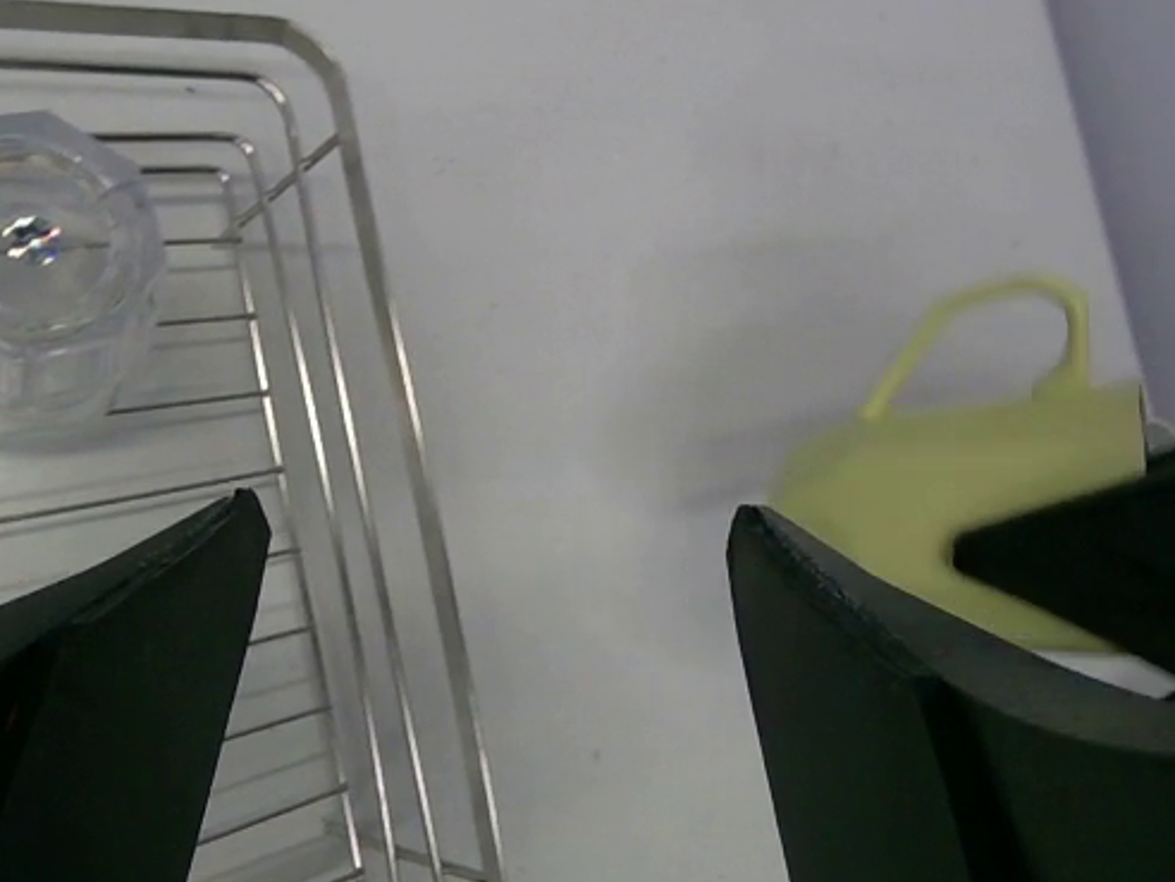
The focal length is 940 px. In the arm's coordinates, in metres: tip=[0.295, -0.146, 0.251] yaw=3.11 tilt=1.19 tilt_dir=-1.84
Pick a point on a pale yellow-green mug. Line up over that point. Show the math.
Pale yellow-green mug: at (887, 486)
Where the gripper would land: (197, 588)
Offset right in the image ≈ 0.185 m
Offset up in the image ≈ 0.033 m
Image right, in the arm's axes = (cos(yaw), sin(yaw)) = (cos(3.11), sin(3.11)) = (-1.000, 0.032)
Image up, in the arm's axes = (-sin(yaw), cos(yaw)) = (-0.032, -1.000)
Move = offset right × image right + offset up × image up = 0.185 × (-1.000, 0.032) + 0.033 × (-0.032, -1.000) = (-0.186, -0.027) m
Goal = tip + move = (0.295, -0.146) + (-0.186, -0.027) = (0.109, -0.173) m
Length of the move = √((-0.186)² + (-0.027)²) = 0.188 m
Lined up before the move (within 0.02 m)? 0.188 ≥ 0.02, so no
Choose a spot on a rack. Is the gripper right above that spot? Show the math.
Rack: at (347, 859)
Where the gripper would land: (197, 588)
Offset right in the image ≈ 0.066 m
Offset up in the image ≈ -0.101 m
Image right, in the arm's axes = (cos(yaw), sin(yaw)) = (cos(3.11), sin(3.11)) = (-1.000, 0.032)
Image up, in the arm's axes = (-sin(yaw), cos(yaw)) = (-0.032, -1.000)
Move = offset right × image right + offset up × image up = 0.066 × (-1.000, 0.032) + (-0.101) × (-0.032, -1.000) = (-0.063, 0.103) m
Goal = tip + move = (0.295, -0.146) + (-0.063, 0.103) = (0.232, -0.043) m
Length of the move = √((-0.063)² + 0.103²) = 0.121 m
Lined up (within 0.02 m)? 0.121 ≥ 0.02, so no
